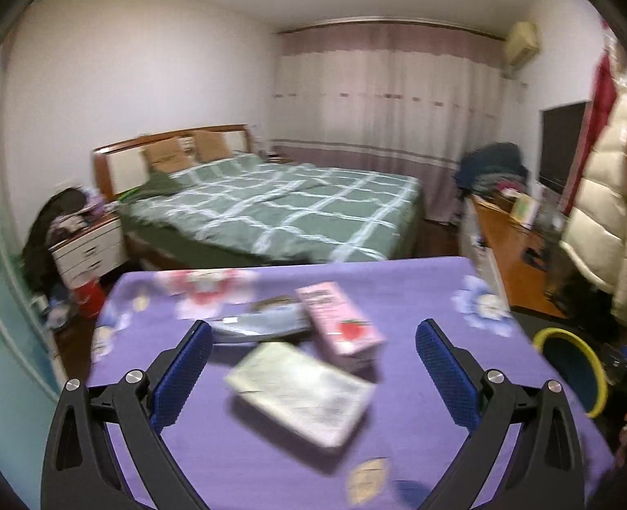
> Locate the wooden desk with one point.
(513,247)
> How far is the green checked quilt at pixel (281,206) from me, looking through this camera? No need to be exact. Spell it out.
Forty-nine inches
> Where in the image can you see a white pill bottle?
Not in the image
